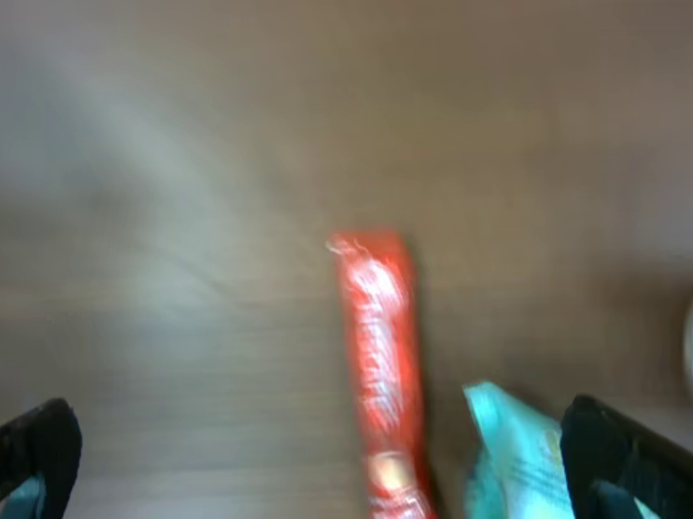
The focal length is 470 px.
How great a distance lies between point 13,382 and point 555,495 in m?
0.288

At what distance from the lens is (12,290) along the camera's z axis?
26.6 cm

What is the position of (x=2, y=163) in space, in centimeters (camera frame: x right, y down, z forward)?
(-21.0, -5.9, 27.4)

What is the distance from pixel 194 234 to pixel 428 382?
14.8 centimetres

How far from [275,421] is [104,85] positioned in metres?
0.218

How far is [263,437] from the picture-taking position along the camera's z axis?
0.243 metres

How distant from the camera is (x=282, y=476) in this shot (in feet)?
0.785

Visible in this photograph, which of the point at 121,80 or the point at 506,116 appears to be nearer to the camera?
the point at 506,116

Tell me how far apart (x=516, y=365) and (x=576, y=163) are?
10.5 centimetres

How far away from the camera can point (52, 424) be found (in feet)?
0.270

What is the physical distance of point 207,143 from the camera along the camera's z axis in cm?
26.1

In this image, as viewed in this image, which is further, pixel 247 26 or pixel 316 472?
pixel 247 26

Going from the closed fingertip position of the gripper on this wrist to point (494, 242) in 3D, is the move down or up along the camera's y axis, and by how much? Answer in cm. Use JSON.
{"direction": "up", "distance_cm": 4.2}

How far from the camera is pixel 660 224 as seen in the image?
232 millimetres

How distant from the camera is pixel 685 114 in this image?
235 millimetres

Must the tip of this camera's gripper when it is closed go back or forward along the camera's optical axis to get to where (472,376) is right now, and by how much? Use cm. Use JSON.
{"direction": "forward", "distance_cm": 14.0}

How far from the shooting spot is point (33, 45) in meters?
0.277

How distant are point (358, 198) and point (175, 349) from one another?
5.11 inches

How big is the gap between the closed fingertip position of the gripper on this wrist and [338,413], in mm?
152

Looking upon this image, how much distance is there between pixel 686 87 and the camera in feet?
0.775

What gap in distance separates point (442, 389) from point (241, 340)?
0.107 m

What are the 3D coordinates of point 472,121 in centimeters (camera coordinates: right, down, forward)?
(6.5, -7.1, 24.6)

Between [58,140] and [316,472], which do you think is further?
[58,140]

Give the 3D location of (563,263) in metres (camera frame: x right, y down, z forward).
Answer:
(0.107, 0.002, 0.235)

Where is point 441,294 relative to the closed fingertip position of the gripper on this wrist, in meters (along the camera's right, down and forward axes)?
(0.053, -0.016, 0.146)
